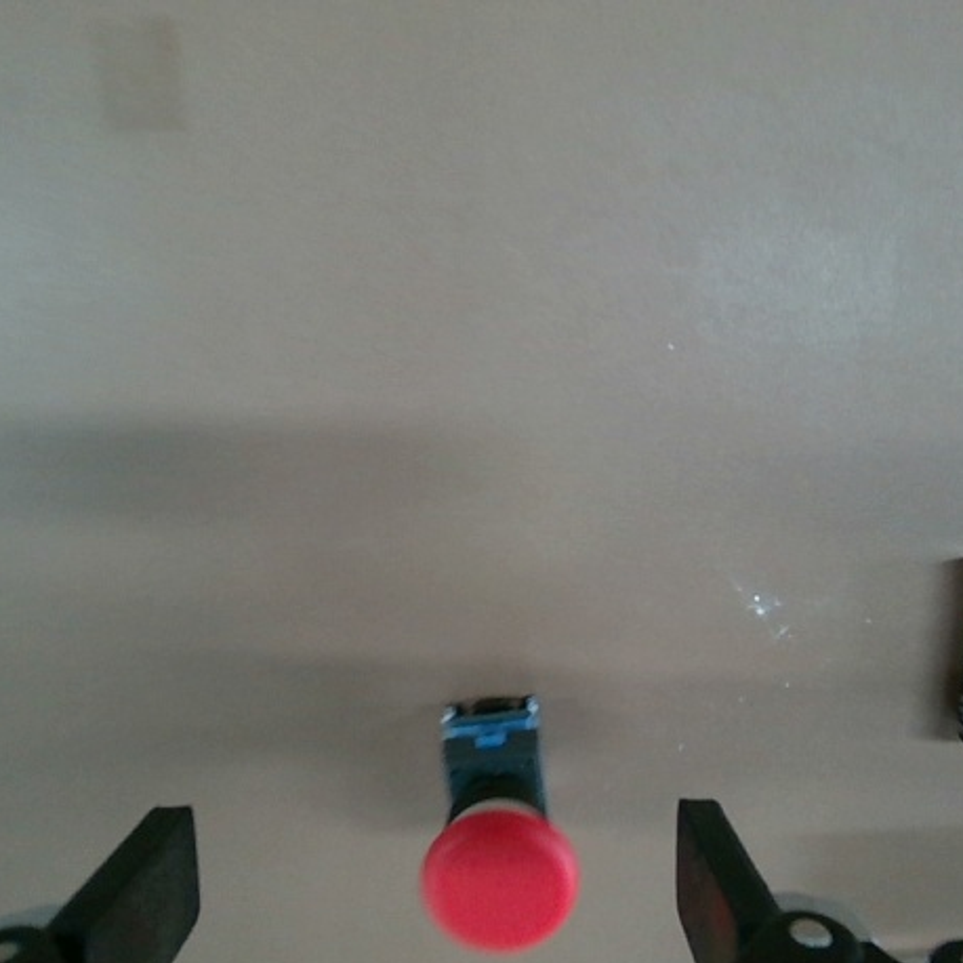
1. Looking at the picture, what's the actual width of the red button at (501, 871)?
1.5 inches.
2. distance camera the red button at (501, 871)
7.8 inches.
